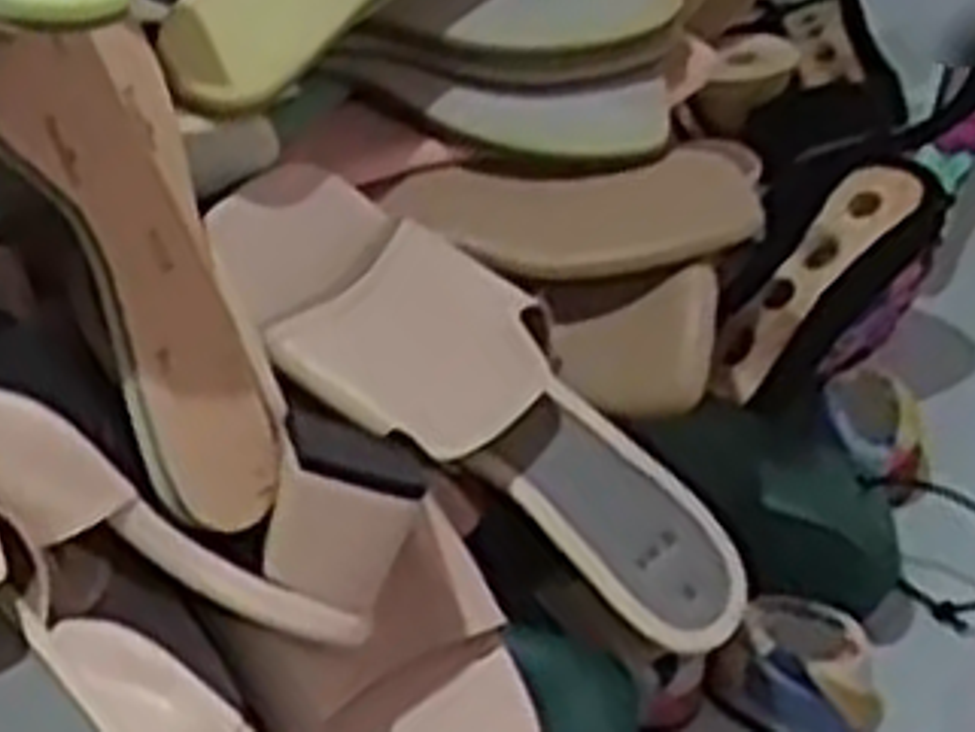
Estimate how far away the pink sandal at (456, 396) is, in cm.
71.7
